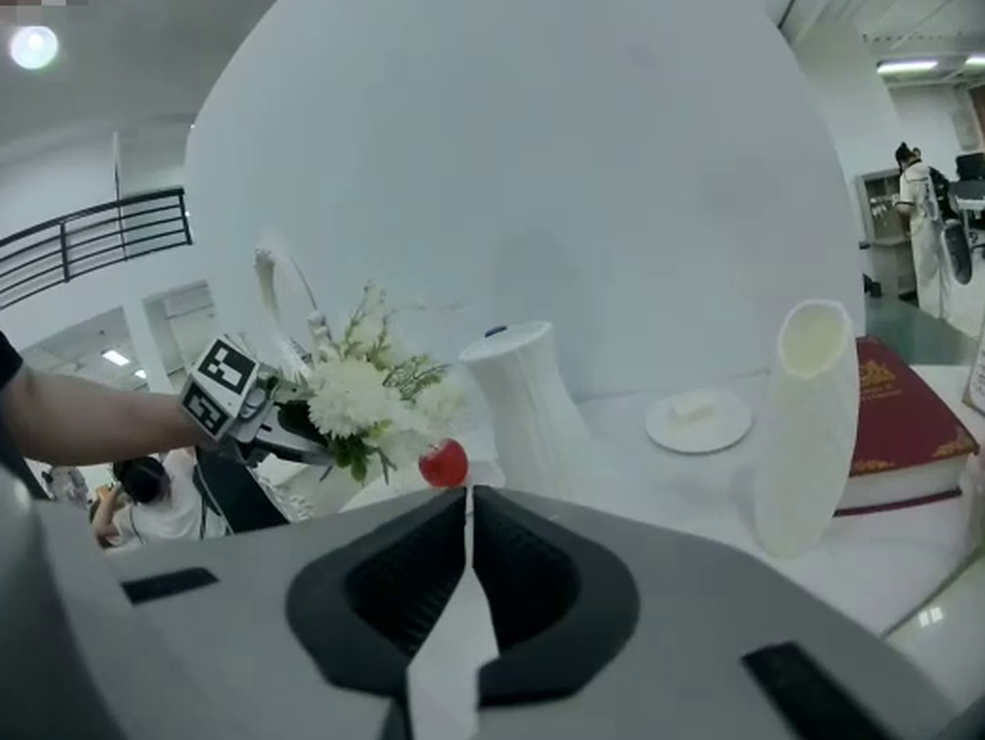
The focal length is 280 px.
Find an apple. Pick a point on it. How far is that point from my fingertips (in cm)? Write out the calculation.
Where the fingertips would meet: pixel (450, 478), depth ~ 10.7 cm
Apple: pixel (442, 463), depth ~ 42.8 cm
Ahead = object depth - fingertip depth = 42.8 - 10.7 = 32.1 cm
Right of the fingertips ~ -3.4 cm
Down from the fingertips ~ 13.5 cm
Distance = sqrt(ahead**2 + right**2 + down**2) = sqrt(32.1**2 + (-3.4)**2 + 13.5**2) = 35.0 cm
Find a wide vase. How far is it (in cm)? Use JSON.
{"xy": [525, 403], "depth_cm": 20.8}
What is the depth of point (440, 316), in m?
0.709
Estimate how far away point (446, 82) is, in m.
0.477
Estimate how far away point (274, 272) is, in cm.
119.2
